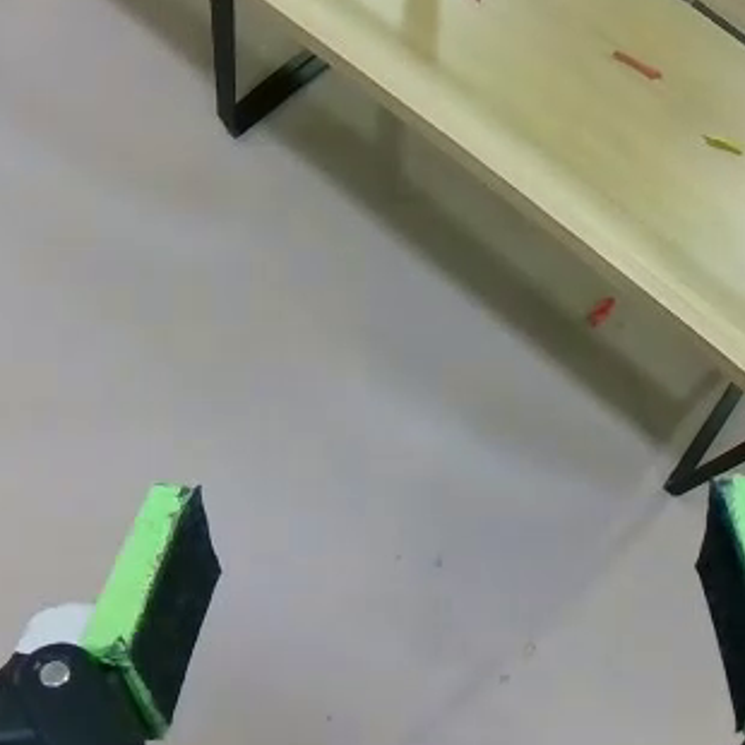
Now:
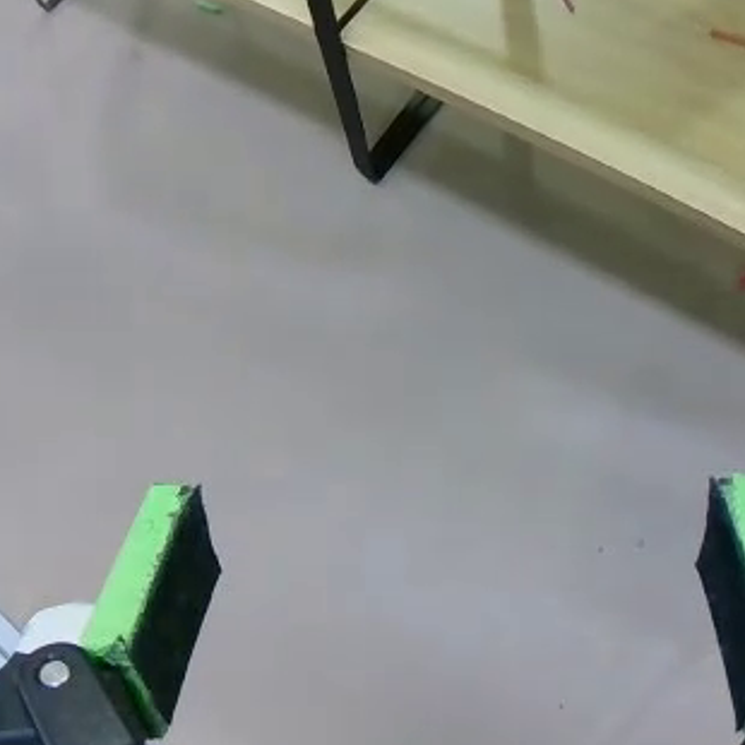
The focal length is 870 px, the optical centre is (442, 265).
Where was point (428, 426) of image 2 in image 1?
[239, 400]
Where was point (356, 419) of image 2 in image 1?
[166, 378]
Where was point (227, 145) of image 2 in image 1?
[93, 67]
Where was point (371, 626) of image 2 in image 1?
hidden
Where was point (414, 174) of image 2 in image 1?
[278, 138]
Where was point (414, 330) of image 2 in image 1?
[244, 297]
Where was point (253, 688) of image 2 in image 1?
[13, 643]
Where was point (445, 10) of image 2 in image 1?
out of view
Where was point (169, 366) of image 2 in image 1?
out of view
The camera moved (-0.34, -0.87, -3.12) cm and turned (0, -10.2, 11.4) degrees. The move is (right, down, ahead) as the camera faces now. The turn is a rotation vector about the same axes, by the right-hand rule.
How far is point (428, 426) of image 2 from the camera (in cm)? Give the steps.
Same point in image 1: (239, 400)
Lens distortion: small
With the camera's turn undone = (239, 400) rotated by (0, 10.2, -11.4) degrees = (426, 418)
Shift in y = 418 - 426 = -8 px, too small to triangulate
Depth by eye ~ 57.5 cm
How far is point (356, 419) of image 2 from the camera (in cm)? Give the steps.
Same point in image 1: (166, 378)
Lens distortion: too large to triangulate
Depth by eye ~ 58.1 cm
